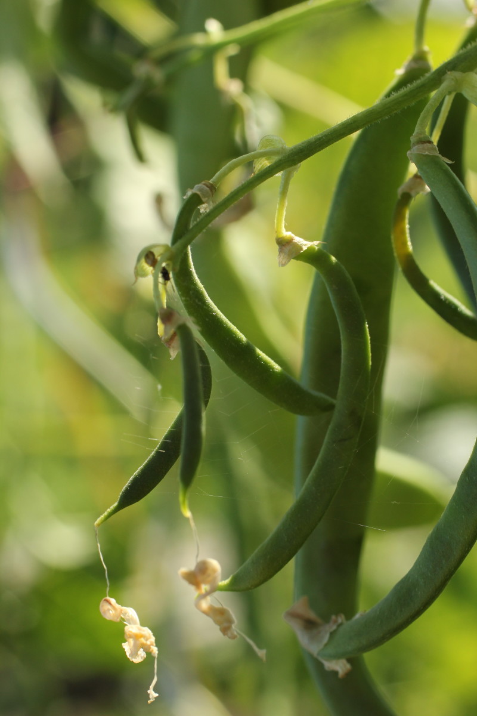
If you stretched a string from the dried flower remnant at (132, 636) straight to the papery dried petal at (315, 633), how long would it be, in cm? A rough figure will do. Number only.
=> 4
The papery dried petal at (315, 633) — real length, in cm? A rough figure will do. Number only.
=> 2
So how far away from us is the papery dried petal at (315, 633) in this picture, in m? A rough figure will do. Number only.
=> 0.24
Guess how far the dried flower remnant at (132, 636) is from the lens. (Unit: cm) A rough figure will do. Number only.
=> 22
